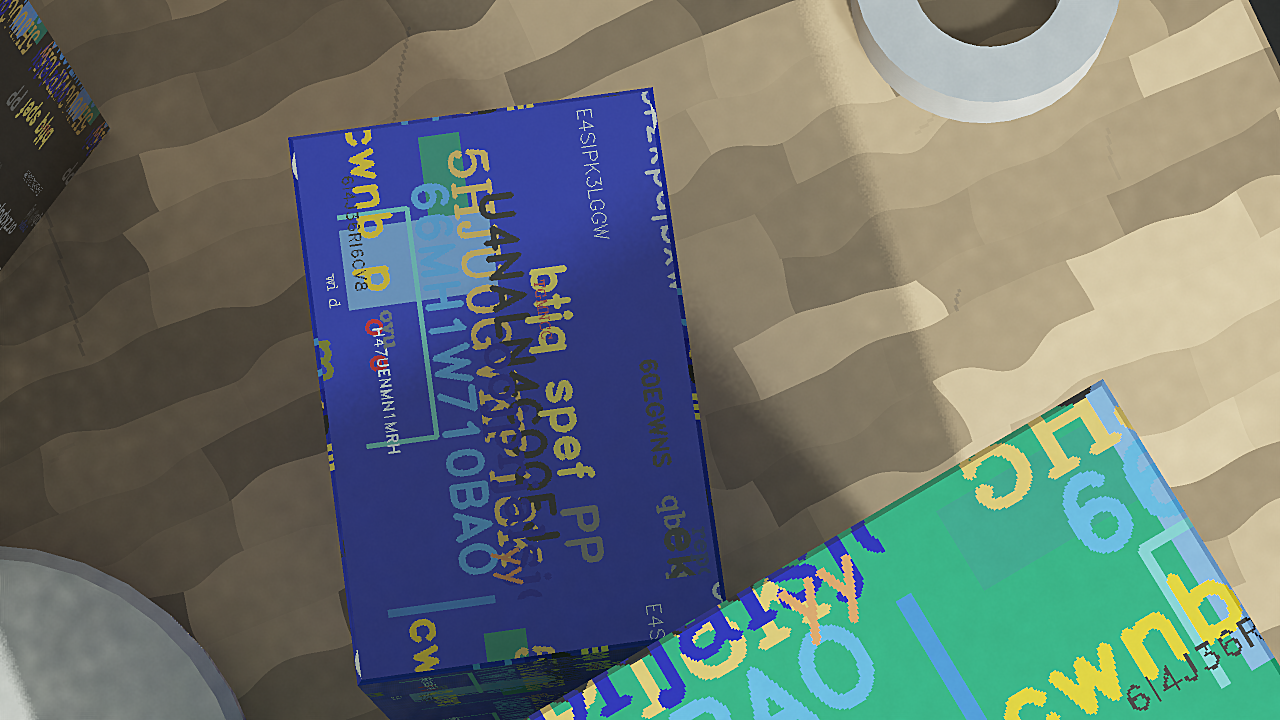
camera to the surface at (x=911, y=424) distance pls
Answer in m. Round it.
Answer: 0.81 meters.
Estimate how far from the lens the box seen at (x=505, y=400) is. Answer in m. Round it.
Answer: 0.64 meters.
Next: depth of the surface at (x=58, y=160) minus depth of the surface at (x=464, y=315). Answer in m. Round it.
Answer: 0.17 meters.
